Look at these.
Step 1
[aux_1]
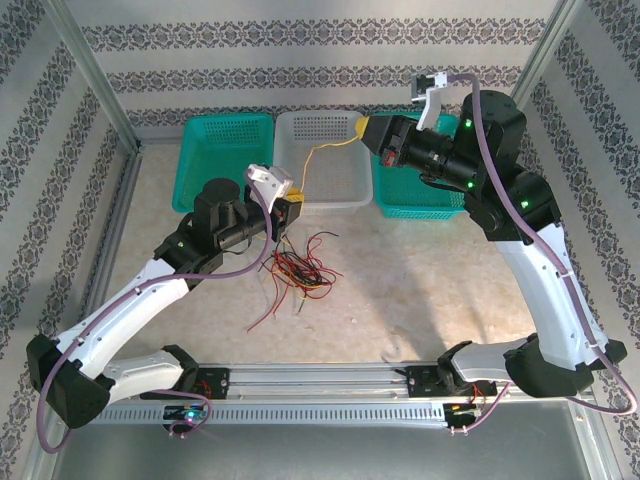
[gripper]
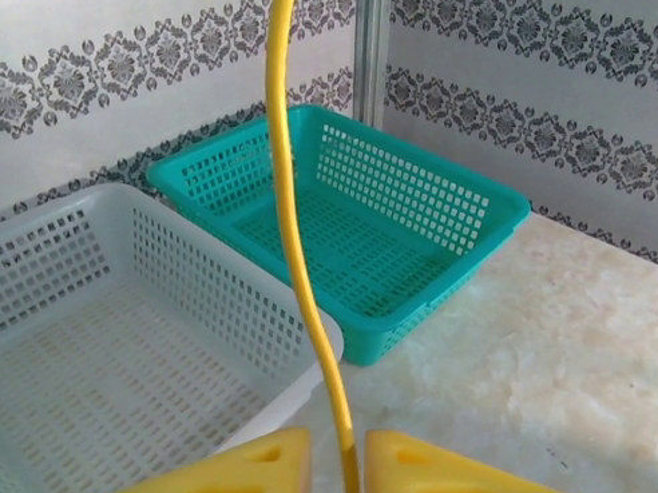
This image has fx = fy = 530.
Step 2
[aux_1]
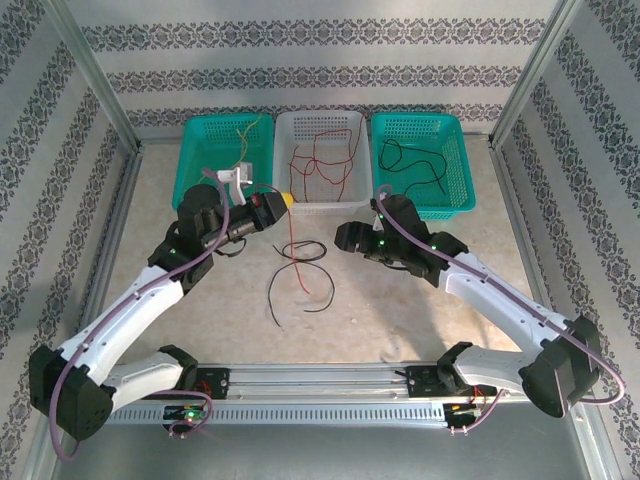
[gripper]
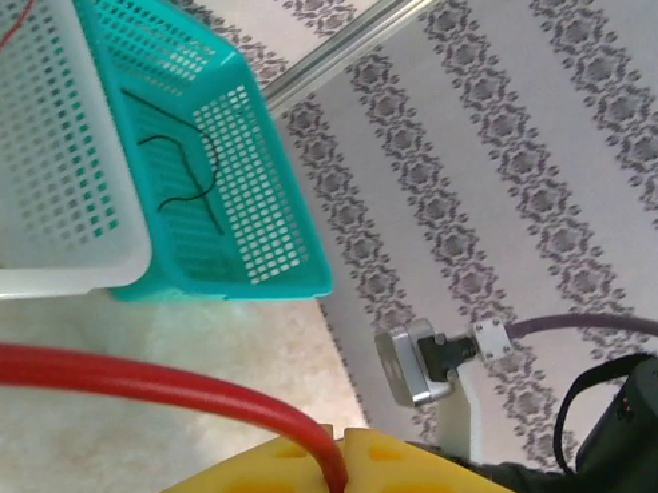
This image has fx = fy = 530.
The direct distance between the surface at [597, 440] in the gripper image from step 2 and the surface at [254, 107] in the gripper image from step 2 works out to 55.8 cm.
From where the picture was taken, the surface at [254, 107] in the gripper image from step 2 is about 67.4 cm away.
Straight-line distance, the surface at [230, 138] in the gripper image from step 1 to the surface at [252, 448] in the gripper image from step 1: 60.2 cm.
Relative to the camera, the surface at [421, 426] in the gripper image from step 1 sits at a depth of 45.6 cm.
